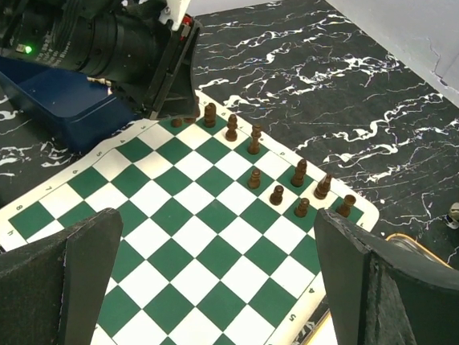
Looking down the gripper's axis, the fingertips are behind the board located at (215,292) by 0.055 m.
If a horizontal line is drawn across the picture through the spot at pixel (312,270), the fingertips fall above it.
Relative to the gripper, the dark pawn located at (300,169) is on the right.
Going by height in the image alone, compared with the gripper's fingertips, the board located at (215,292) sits lower.
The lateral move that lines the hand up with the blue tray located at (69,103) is 0.230 m left.
